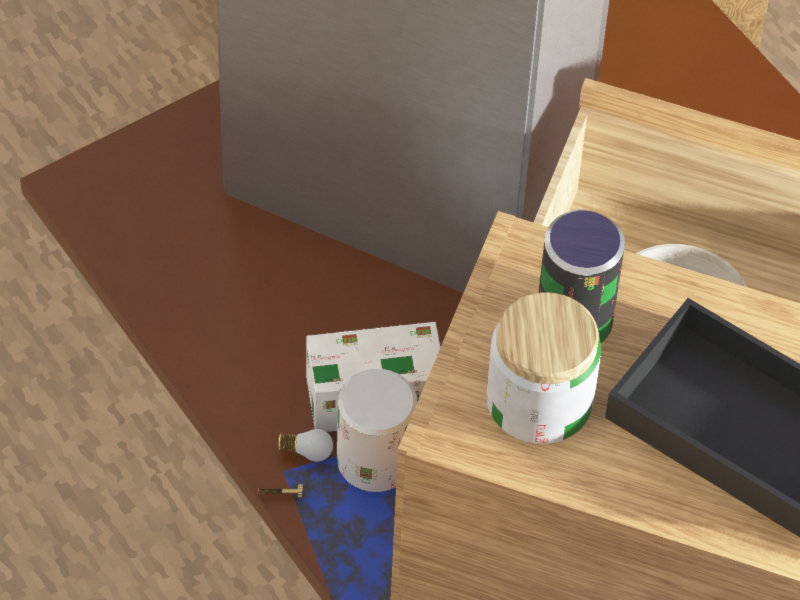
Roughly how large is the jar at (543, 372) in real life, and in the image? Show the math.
Real span ≈ 12.8 cm
Edges: (536, 443), (551, 293)
Span in pixels = sqrt((551 - 536)^2 + (443 - 293)^2) = 151 px
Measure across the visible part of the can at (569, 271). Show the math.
Real span ≈ 6.5 cm
Edges: (541, 267), (619, 279)
Span in pixels = sqrt((619 - 541)^2 + (279 - 267)^2) = 79 px
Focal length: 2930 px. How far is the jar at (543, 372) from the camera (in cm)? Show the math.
Distance from the camera = focal length * real span / span in pixels = 2930 * 12.8 / 151 = 248.4 cm
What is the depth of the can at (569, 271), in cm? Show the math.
Distance from the camera = focal length * real span / span in pixels = 2930 * 6.5 / 79 = 241.1 cm
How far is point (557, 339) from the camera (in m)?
2.363
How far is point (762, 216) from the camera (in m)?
2.713
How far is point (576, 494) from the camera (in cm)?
240.3
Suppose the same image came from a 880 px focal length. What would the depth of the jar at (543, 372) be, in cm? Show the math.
Distance from the camera = focal length * real span / span in pixels = 880 * 12.8 / 151 = 74.6 cm
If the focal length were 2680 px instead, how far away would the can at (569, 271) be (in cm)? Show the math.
Distance from the camera = focal length * real span / span in pixels = 2680 * 6.5 / 79 = 220.5 cm
